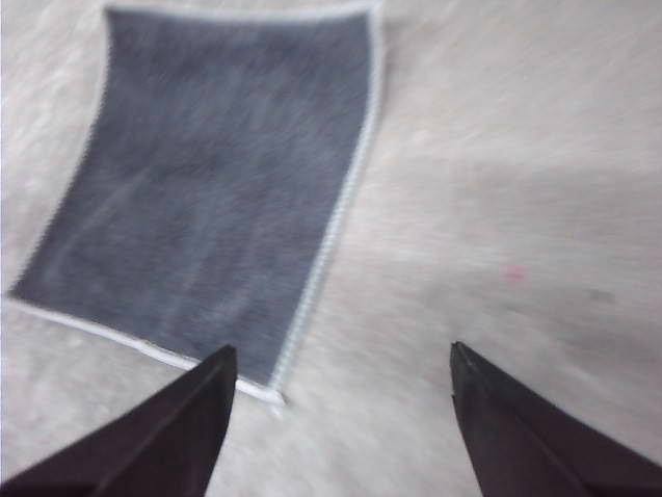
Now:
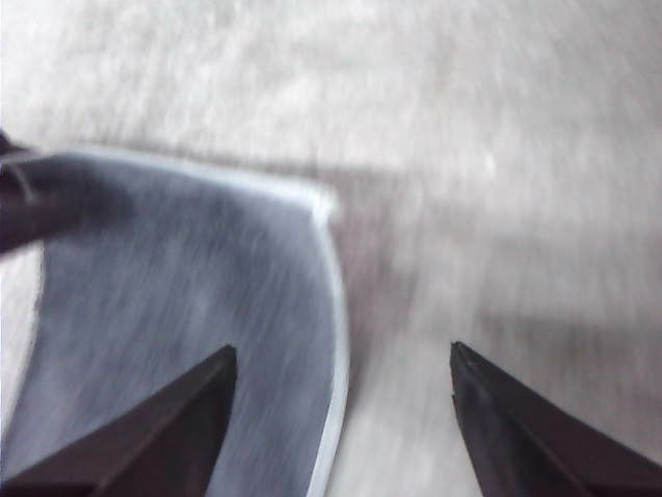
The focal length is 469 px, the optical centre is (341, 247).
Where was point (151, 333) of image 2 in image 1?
[216, 128]
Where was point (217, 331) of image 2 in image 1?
[277, 114]
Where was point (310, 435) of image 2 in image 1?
[352, 144]
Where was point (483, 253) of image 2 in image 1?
[450, 45]
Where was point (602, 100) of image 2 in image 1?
out of view
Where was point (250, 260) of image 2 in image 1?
[302, 73]
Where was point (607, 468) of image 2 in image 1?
on the gripper
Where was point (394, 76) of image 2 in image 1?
out of view
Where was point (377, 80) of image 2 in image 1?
out of view
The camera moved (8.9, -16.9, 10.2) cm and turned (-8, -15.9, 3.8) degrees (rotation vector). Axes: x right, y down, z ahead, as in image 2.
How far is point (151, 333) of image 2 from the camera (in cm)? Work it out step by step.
In image 1: (216, 128)
Lens distortion: small
Without the rotation = (216, 128) rotated by (8, 15.9, -3.8) degrees = (337, 65)
Parallax in y = 65 - 333 = -268 px
Pixels from centre = 65 - 247 = -182 px
Depth = (focal length × move down - pixels from centre × move ahead) / parallax = (469 × (-16.9) - (-182) × 10.2) / (-268) = (-7926.1 - (-1856.4)) / (-268) = -6069.7 / (-268) = 22.6 cm
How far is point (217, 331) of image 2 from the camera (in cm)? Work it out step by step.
In image 1: (277, 114)
Lens distortion: small
Without the rotation = (277, 114) rotated by (8, 15.9, -3.8) degrees = (397, 40)
Parallax in y = 40 - 331 = -291 px
Pixels from centre = 40 - 247 = -207 px
Depth = (focal length × move down - pixels from centre × move ahead) / parallax = (469 × (-16.9) - (-207) × 10.2) / (-291) = (-7926.1 - (-2111.4)) / (-291) = -5814.7 / (-291) = 20.0 cm
